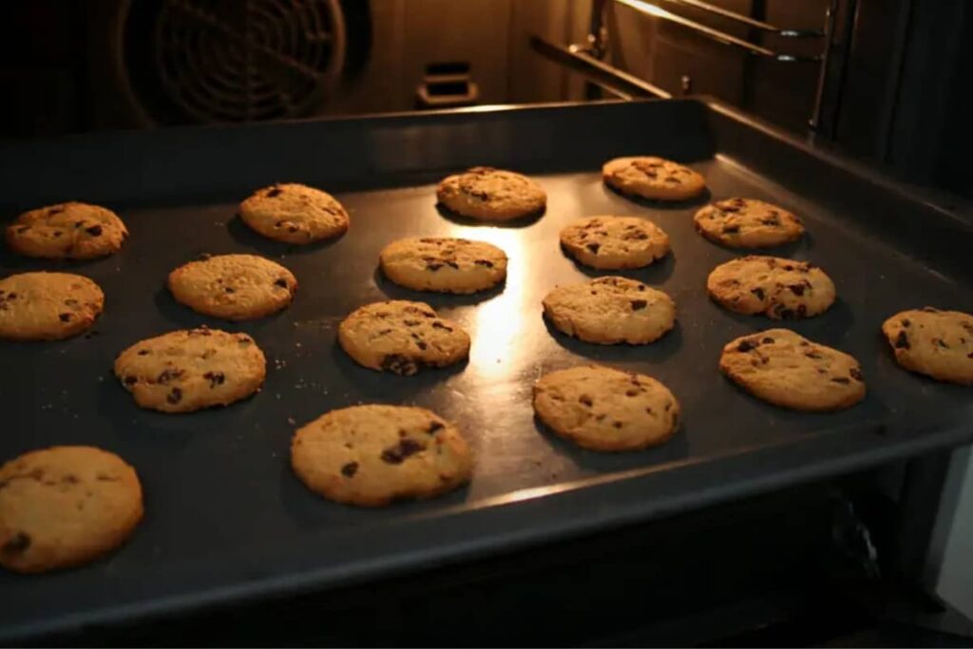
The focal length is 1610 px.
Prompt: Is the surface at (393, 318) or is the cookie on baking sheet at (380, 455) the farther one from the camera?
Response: The farther one is the surface at (393, 318).

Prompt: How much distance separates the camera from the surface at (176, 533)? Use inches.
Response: 22.7 in from the camera.

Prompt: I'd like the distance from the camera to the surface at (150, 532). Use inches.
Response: Estimated at 22.7 in.

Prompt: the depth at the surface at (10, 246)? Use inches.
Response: The camera is 30.5 in from the surface at (10, 246).

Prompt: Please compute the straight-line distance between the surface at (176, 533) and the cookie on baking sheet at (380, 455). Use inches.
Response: Straight line: 3.2 in.

